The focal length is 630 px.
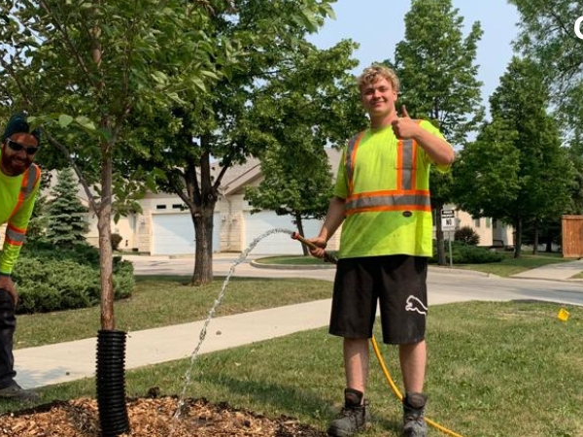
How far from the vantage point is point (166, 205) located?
42515 millimetres

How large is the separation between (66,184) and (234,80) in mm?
12428

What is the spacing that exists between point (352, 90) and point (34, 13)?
10.6 m

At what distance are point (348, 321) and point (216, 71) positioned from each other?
63.1 inches

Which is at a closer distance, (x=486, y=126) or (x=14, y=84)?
(x=14, y=84)

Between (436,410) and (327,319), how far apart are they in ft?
16.5

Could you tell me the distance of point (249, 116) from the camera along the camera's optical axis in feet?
41.8

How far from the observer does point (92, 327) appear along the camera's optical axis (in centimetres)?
820

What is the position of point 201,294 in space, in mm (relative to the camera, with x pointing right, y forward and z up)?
(-1671, 11670, -1419)

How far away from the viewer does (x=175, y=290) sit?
1270cm

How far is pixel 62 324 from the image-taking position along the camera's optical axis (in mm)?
8398

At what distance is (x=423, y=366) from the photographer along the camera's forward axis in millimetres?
3565

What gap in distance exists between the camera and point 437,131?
345 cm

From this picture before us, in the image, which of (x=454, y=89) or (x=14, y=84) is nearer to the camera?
(x=14, y=84)

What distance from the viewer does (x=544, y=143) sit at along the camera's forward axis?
2749cm

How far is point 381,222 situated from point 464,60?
2097cm

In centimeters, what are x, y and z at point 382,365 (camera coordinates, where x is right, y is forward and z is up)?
(66, 450, -106)

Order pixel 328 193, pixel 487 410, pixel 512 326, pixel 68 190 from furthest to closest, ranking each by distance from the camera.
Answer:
1. pixel 328 193
2. pixel 68 190
3. pixel 512 326
4. pixel 487 410

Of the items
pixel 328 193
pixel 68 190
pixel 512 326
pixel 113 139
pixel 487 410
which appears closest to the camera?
pixel 113 139

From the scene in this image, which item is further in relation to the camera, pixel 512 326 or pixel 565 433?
pixel 512 326

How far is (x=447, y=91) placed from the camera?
74.7 ft

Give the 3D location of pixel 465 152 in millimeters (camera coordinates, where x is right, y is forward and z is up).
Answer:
(6706, 23980, 2522)

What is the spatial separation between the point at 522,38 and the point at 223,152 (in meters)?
16.7
